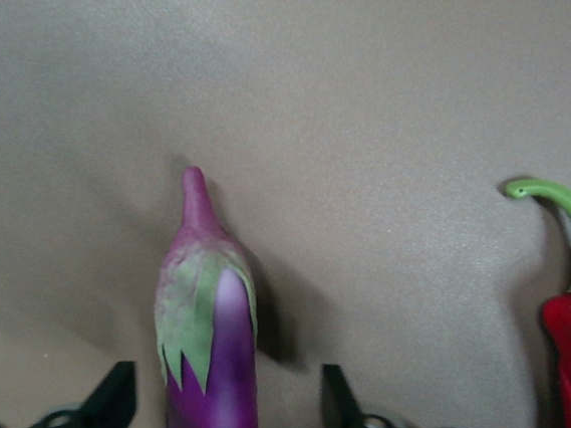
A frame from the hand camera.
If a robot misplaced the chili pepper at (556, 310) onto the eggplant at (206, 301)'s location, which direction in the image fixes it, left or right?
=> right
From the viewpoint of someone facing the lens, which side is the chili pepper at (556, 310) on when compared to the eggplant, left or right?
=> left
